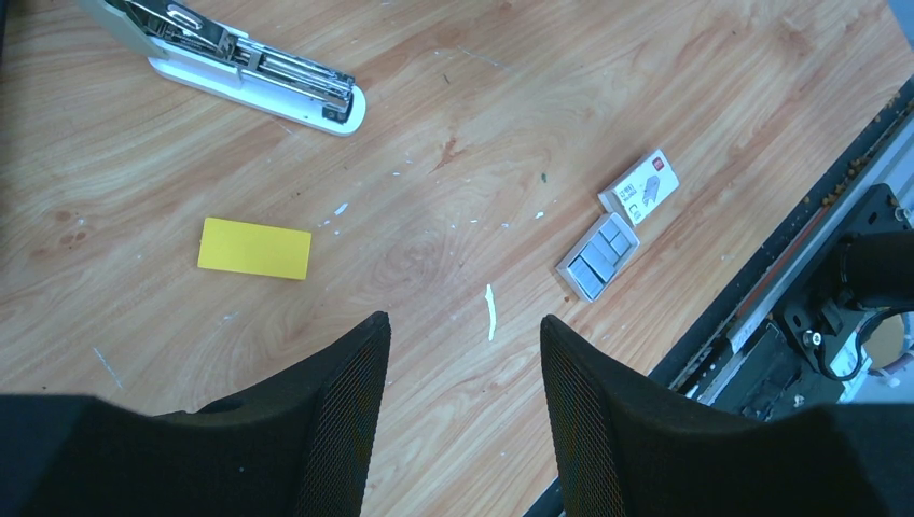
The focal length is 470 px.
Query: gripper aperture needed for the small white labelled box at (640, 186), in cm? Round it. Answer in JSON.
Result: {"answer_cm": 3}
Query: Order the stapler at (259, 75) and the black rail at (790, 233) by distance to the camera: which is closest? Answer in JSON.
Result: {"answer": "stapler"}
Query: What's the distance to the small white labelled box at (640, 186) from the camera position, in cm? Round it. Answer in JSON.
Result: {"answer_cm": 31}
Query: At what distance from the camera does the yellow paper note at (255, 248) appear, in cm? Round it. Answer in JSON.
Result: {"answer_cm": 23}
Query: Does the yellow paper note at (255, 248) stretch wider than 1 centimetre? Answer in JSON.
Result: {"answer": true}
